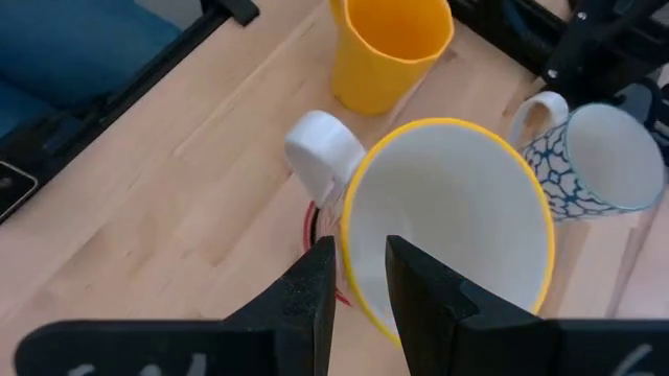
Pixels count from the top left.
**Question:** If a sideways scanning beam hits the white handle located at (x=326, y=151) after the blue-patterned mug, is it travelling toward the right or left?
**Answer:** Left

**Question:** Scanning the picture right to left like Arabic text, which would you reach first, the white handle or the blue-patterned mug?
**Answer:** The blue-patterned mug

